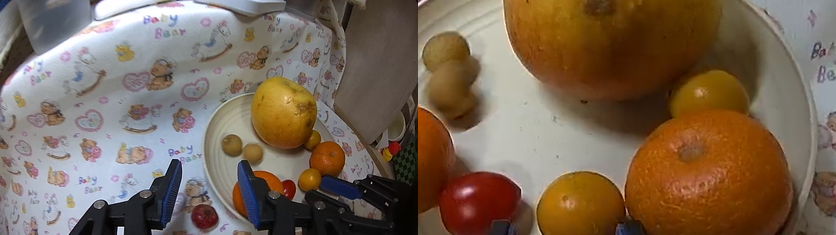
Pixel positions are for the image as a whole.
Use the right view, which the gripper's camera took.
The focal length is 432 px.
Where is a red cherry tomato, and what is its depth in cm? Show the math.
Location: (478, 203)
Edge pixels: (443, 225), (509, 179)
Apparent size = √((509 − 443)² + (225 − 179)²) = 80 px
Real size ≈ 2.7 cm
Depth = focal length × real size ÷ apparent size = 432 × 2.7 ÷ 80 = 14.6 cm
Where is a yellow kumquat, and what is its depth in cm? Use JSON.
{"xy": [709, 95], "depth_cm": 14.4}
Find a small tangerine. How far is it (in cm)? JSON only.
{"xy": [582, 212], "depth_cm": 12.1}
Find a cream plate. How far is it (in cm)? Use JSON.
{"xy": [771, 42], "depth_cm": 16.4}
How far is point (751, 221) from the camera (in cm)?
10.4
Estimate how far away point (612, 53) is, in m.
0.14
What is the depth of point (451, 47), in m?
0.19
